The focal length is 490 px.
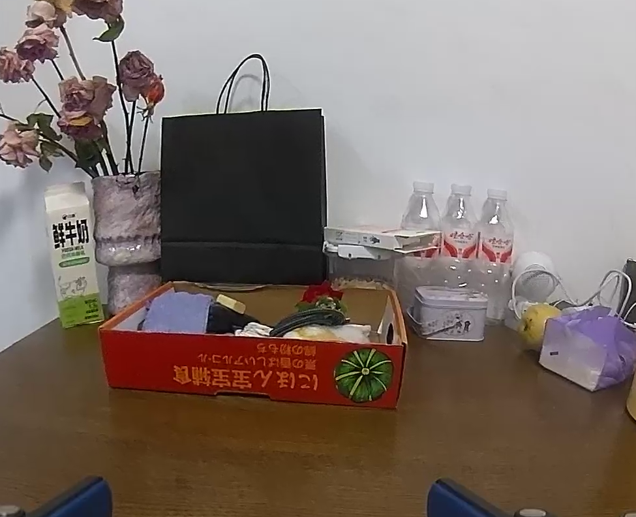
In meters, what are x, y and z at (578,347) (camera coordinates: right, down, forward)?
(0.331, 0.095, 0.543)

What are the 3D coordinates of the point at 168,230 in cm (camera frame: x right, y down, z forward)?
(-23.0, -4.8, 73.2)

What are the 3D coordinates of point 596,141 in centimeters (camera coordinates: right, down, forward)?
(49.0, -23.1, 74.5)

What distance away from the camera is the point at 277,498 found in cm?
32.5

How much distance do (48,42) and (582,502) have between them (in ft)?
2.64

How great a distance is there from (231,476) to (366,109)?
62.2 centimetres

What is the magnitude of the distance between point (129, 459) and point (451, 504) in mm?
338

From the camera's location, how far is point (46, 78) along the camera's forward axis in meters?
0.80

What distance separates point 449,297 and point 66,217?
0.59 metres

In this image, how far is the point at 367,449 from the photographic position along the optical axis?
39.9 cm

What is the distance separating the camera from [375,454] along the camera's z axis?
0.39m

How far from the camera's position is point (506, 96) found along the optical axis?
752 millimetres

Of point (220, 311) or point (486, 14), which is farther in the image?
point (486, 14)

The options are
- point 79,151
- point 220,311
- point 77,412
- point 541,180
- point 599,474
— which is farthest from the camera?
point 541,180

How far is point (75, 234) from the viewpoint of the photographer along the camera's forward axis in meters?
0.70

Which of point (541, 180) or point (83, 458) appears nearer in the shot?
point (83, 458)

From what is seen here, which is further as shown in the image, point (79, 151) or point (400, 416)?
point (79, 151)

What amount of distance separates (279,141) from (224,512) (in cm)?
52.2

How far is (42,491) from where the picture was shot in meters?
0.31

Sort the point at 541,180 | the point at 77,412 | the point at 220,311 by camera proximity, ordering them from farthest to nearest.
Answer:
the point at 541,180, the point at 220,311, the point at 77,412

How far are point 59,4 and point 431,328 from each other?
0.74 meters

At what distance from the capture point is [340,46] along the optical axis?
765 millimetres

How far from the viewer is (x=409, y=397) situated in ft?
1.64
